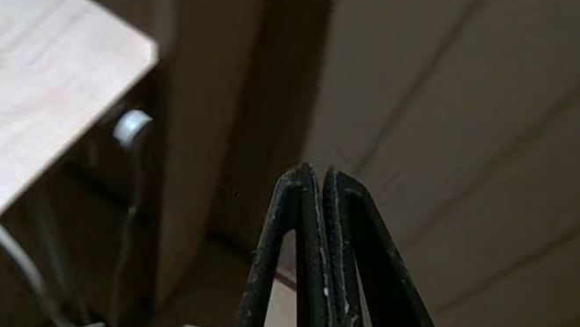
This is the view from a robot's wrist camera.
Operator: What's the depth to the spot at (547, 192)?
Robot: approx. 62.9 cm
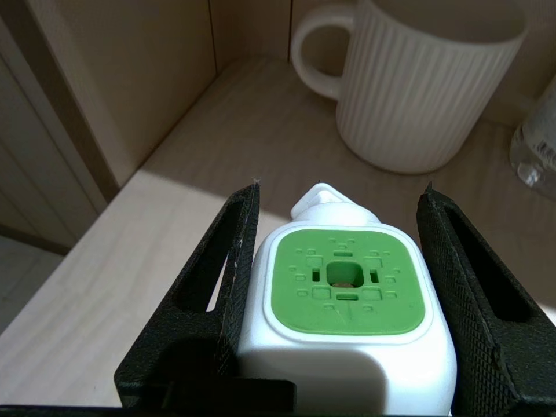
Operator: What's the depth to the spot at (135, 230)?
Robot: approx. 20.8 cm
